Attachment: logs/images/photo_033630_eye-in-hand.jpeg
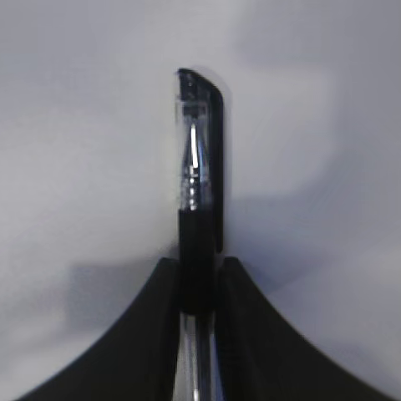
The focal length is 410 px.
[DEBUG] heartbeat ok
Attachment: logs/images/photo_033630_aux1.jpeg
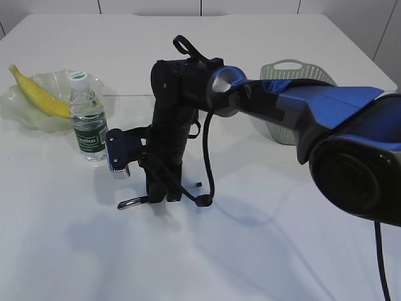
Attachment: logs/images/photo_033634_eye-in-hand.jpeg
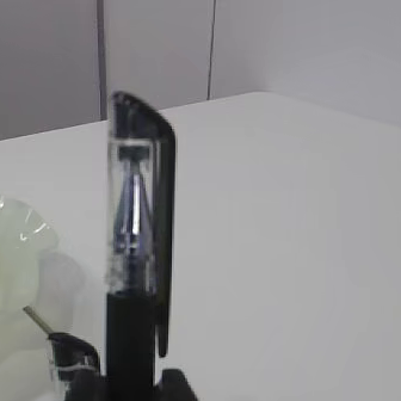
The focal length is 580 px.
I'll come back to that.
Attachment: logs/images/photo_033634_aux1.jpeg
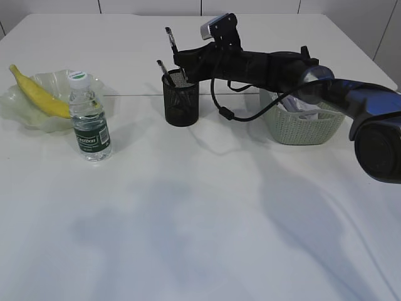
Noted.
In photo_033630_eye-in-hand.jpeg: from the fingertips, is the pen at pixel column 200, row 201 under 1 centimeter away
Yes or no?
no
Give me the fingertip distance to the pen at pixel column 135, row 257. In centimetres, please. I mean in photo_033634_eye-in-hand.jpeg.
roughly 3.0 centimeters
